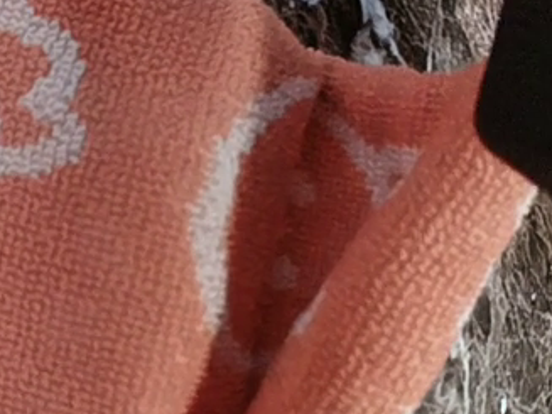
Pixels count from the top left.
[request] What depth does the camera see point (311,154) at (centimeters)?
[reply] About 9.0 cm
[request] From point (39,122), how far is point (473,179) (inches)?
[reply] About 2.2 in
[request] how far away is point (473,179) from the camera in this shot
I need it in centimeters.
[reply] About 7.0 cm
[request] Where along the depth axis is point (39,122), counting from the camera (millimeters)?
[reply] About 68 mm
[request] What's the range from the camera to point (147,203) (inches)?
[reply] About 2.9 in
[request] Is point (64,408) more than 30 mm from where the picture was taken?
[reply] Yes
